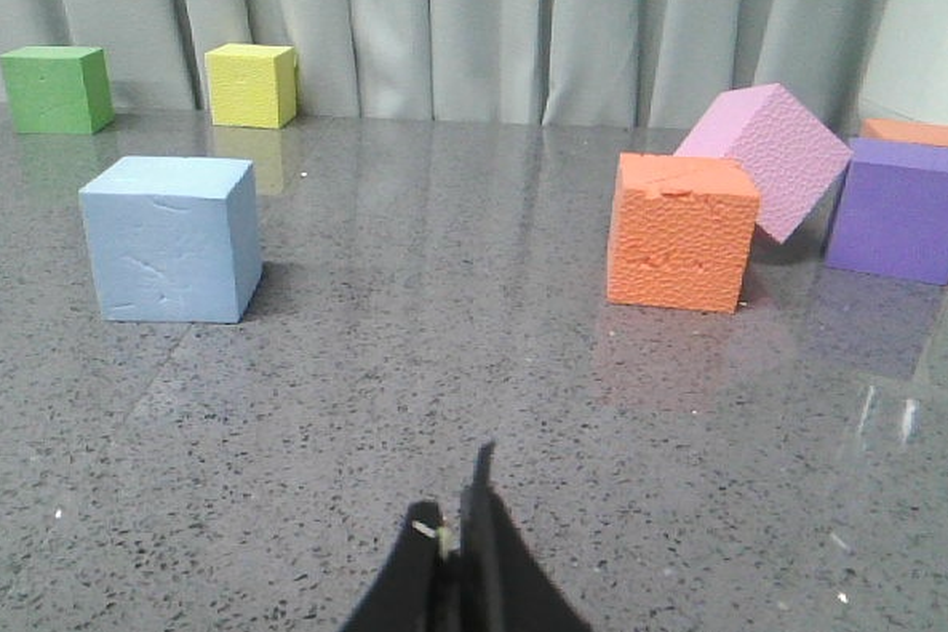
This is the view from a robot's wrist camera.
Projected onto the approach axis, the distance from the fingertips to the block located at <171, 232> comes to 23.1 cm.
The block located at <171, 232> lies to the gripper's left.
